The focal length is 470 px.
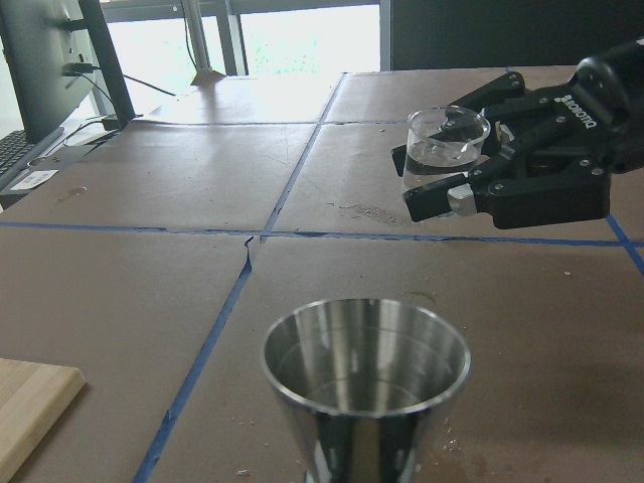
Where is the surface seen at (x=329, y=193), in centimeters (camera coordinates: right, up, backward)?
(1.0, 6.9, -64.3)

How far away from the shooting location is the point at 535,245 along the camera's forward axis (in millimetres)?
505

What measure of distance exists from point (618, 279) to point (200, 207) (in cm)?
49.4

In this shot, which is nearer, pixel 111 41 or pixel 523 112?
pixel 523 112

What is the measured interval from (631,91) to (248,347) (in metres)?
0.33

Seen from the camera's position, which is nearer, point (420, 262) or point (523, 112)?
point (523, 112)

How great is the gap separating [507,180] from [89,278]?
1.467 ft

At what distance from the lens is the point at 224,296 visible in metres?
0.47

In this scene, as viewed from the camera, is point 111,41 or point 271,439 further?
point 111,41

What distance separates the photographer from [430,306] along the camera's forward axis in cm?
43.4

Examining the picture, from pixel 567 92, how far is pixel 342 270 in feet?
0.91

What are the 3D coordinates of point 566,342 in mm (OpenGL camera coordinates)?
(200, -81, -384)

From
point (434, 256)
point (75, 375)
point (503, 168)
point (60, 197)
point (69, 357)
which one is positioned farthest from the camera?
point (60, 197)

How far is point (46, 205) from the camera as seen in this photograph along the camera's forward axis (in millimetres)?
675

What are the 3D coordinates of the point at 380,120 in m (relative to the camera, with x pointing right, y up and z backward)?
(0.110, 0.235, -0.885)

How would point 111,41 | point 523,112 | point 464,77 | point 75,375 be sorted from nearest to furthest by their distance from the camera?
point 523,112 → point 75,375 → point 111,41 → point 464,77

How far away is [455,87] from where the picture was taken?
3.407 feet

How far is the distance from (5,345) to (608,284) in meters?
0.57

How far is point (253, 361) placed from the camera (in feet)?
1.29

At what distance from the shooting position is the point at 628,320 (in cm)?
40.0

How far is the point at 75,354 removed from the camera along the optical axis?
1.359 ft

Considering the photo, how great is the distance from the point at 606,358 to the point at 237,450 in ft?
0.95

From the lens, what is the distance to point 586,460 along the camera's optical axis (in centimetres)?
29.9
